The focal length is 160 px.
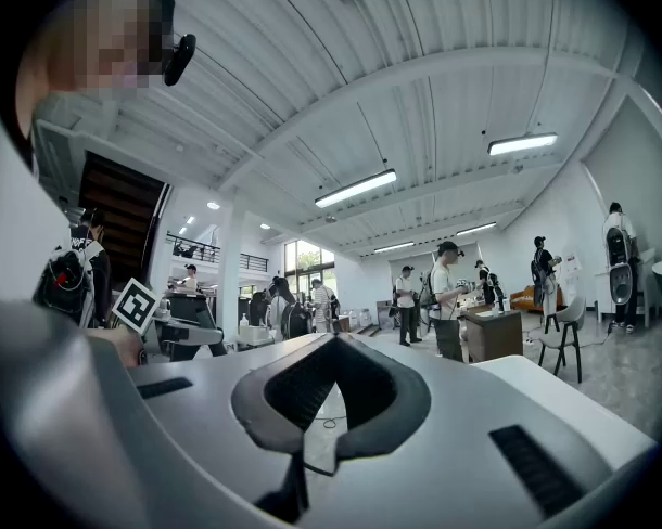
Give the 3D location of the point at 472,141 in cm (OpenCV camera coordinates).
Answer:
(185.6, -159.3, 139.6)

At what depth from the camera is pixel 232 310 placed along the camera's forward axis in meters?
2.028

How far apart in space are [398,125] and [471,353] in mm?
3064

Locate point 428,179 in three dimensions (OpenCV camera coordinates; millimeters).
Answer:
(1585, -1379, 2241)

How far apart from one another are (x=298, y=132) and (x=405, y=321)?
3925 millimetres

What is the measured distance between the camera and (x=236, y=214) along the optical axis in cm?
223.6

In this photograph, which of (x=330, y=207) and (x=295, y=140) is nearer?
(x=295, y=140)

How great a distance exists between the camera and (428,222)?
393.7 centimetres

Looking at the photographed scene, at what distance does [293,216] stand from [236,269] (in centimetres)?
163.7

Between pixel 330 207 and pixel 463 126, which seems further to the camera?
pixel 330 207

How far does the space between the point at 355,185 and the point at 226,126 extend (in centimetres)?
166.0

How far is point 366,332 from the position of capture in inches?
194.99

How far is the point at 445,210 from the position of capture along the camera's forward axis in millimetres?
3303

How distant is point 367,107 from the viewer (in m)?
1.198

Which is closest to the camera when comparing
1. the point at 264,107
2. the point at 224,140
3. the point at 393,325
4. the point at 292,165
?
the point at 264,107

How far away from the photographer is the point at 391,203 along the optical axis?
260.6 cm

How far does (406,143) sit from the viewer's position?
161.1 cm

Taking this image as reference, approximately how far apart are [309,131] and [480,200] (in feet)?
12.673

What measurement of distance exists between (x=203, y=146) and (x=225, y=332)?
2.335m

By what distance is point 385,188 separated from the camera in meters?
2.495

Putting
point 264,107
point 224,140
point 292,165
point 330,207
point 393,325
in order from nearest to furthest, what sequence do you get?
point 264,107, point 224,140, point 292,165, point 330,207, point 393,325

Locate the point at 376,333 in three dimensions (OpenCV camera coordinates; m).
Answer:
(1.436, 2.234, 5.005)

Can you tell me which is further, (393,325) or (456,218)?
(393,325)
